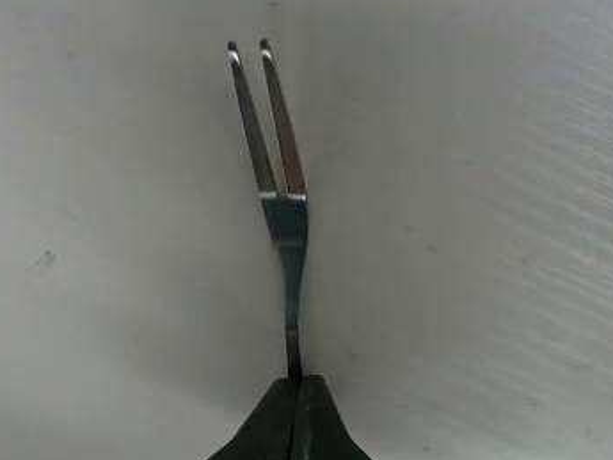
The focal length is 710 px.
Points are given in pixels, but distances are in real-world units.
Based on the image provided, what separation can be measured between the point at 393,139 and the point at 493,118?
18mm

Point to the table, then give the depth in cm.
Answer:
[608,139], 11.9 cm

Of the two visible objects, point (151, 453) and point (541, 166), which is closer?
point (541, 166)

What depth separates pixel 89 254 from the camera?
0.508ft

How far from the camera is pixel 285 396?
0.13 metres

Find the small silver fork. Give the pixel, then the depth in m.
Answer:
(290, 221), 0.139 m

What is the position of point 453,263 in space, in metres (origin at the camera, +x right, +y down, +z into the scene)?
(0.028, 0.007, 0.133)

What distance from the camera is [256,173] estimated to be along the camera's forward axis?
0.14 m

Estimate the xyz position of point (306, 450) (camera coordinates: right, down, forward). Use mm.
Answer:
(0, 32, 98)

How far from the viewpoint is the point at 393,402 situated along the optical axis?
0.14 meters

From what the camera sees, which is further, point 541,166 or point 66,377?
point 66,377

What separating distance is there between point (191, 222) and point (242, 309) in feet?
0.07

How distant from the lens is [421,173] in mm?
130

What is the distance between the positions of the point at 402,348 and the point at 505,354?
0.067 feet

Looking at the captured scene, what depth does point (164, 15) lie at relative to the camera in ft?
0.45

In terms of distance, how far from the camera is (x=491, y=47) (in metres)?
0.12

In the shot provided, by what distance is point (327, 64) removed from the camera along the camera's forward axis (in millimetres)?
130

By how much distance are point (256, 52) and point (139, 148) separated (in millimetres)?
32

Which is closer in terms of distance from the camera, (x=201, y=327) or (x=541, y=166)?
(x=541, y=166)
